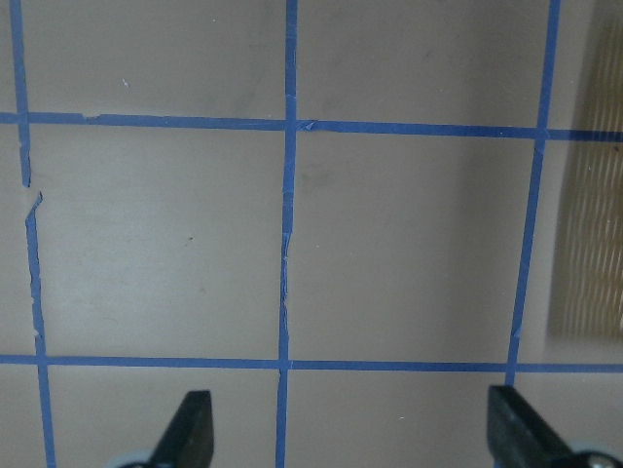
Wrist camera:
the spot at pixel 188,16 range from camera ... 39.9 cm
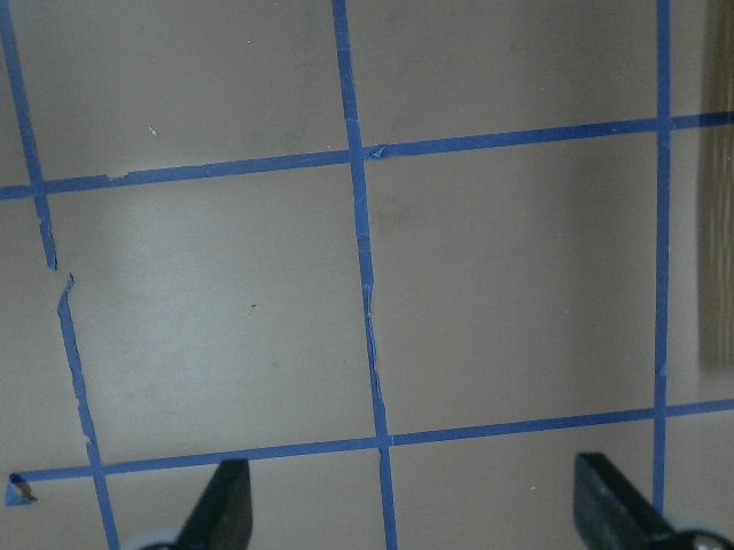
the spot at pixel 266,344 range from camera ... 43.6 cm
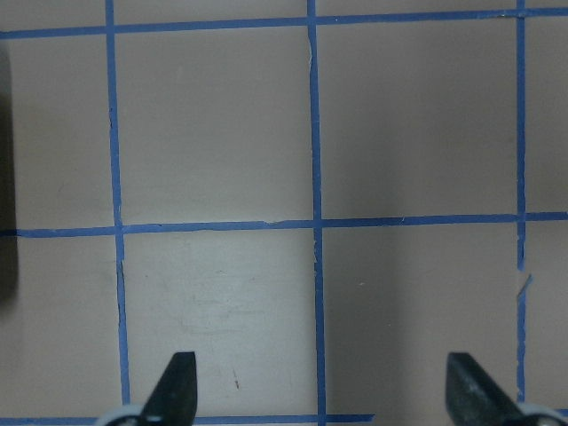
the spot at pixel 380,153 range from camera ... 48.5 cm
